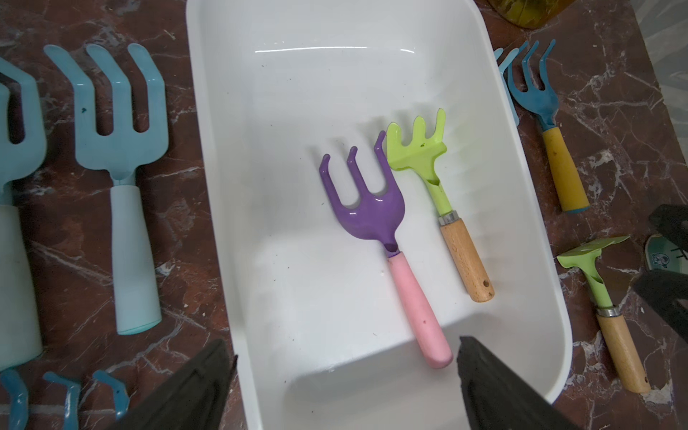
(1) What is the depth separation between pixel (311, 87) and pixel (533, 128), the farther of the two? Round it.
Solution: ~7 cm
(2) Does pixel (317, 100) fall at a range of less than 39 cm from the camera?
Solution: yep
(3) which of pixel (546, 188) and pixel (429, 51) does the camera see from farther away
Solution: pixel (546, 188)
(4) Has pixel (516, 186) got more than 9 cm of space between it and the camera?
Solution: yep
